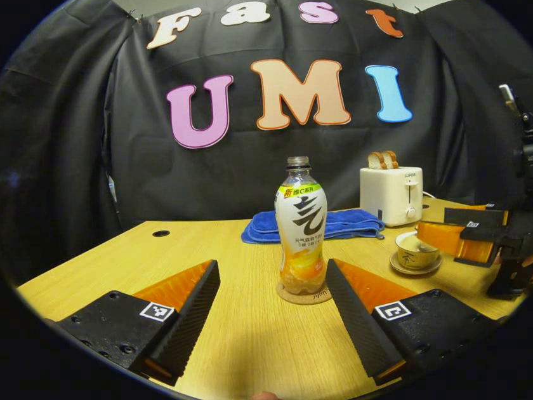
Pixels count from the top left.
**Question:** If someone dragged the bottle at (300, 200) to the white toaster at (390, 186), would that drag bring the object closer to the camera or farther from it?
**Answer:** farther

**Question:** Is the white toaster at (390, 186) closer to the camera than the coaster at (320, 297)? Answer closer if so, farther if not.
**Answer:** farther

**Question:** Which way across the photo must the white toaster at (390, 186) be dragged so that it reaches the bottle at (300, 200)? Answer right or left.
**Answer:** left

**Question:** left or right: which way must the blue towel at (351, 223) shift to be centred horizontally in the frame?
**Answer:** left

